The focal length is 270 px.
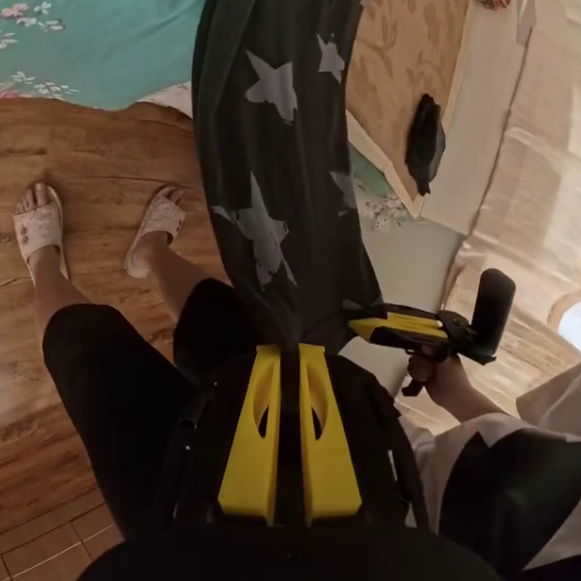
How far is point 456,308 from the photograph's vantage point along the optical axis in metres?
0.94

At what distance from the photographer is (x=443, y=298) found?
1014 mm

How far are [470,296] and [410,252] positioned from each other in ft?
0.99

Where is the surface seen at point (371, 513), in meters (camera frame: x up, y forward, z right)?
(-0.054, 0.048, 0.021)

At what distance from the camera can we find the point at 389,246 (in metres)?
1.09

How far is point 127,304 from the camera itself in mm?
687

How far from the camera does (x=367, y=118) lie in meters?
0.40

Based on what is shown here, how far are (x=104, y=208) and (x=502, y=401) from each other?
1.59 m

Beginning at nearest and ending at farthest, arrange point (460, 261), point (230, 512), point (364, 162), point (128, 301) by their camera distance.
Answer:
point (230, 512) → point (364, 162) → point (128, 301) → point (460, 261)

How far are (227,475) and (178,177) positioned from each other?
778mm

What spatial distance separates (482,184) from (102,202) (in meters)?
1.21

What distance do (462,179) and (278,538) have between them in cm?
116.9

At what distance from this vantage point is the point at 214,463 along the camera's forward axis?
0.204 feet

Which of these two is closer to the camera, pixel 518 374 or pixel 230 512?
pixel 230 512

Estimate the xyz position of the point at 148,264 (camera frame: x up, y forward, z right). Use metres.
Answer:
(0.079, 0.621, -0.350)

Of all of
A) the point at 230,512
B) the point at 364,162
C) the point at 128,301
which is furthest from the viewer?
the point at 128,301

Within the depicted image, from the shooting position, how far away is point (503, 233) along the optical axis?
83.6 cm

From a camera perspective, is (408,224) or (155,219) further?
(408,224)

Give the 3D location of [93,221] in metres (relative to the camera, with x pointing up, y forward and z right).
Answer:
(0.186, 0.530, -0.458)

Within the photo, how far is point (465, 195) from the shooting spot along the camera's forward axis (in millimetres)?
880

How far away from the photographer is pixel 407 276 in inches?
42.26

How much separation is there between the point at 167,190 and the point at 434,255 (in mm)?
977

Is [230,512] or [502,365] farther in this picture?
[502,365]
